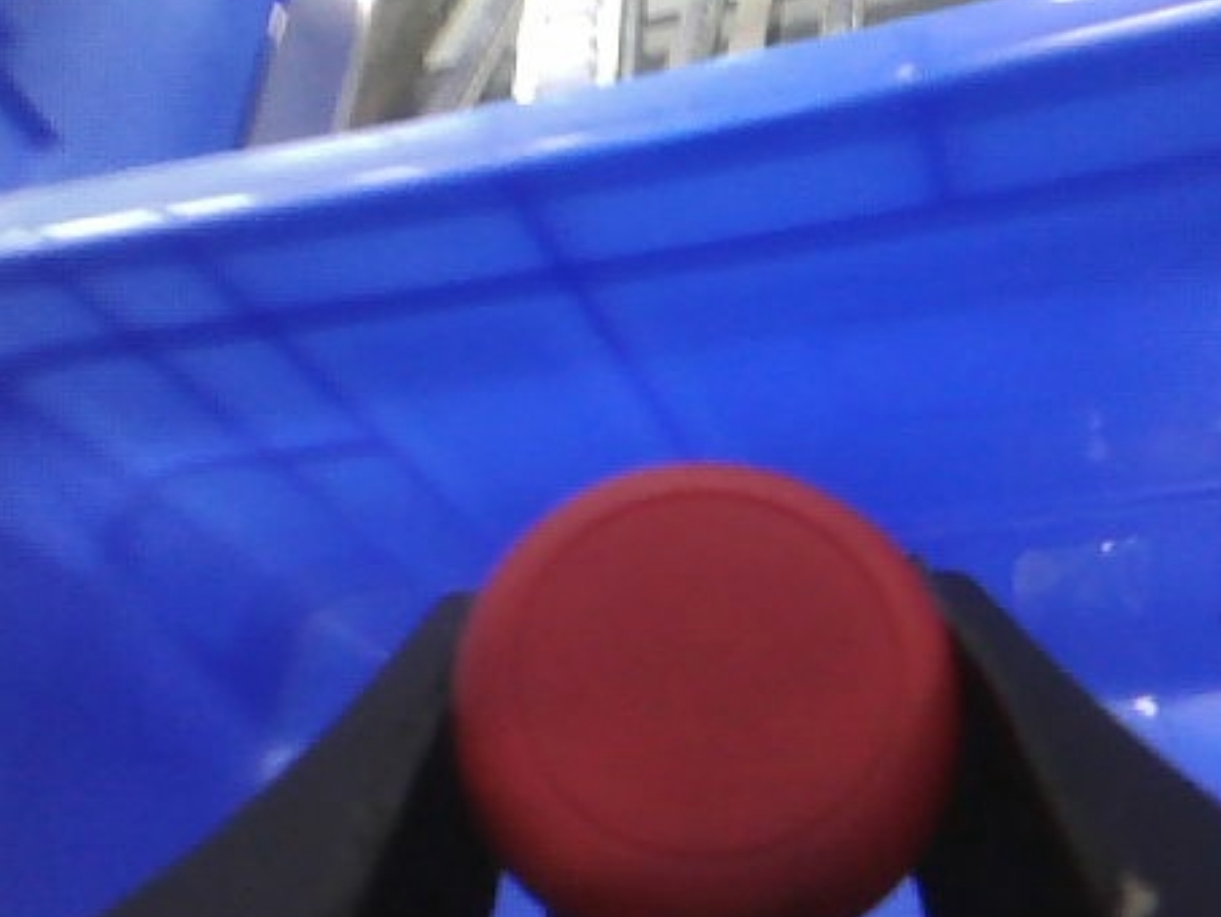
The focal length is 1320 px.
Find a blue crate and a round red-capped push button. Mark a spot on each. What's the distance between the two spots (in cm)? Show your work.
Blue crate: pixel (1130, 281), depth: about 24.0 cm
Round red-capped push button: pixel (705, 700), depth: about 9.4 cm
Gap in the image plane: about 8.7 cm
Depth gap = 24.0 - 9.4 = 14.6 cm
Distance = sqrt(gap in the image plane^2 + depth gap^2) = sqrt(8.7^2 + 14.6^2) = 17.0 cm
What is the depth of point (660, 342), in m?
0.259
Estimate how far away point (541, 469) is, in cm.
30.0
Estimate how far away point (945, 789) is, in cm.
9.3
